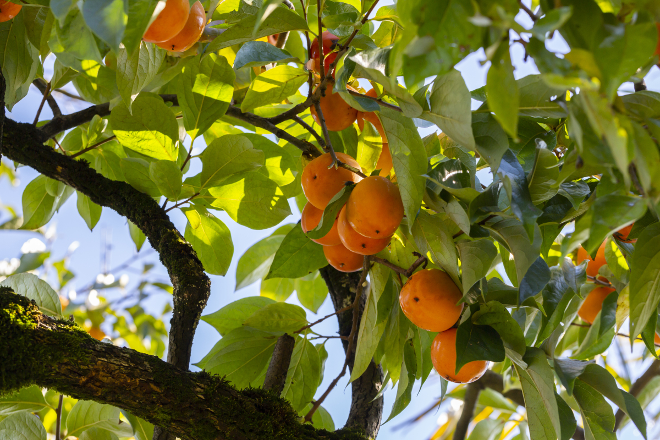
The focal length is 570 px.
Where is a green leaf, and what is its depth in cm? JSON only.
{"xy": [406, 159], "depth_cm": 55.7}
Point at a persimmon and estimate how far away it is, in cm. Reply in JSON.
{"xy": [431, 300], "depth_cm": 60.4}
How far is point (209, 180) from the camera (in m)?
0.800
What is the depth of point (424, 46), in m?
0.402
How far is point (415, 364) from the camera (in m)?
0.702
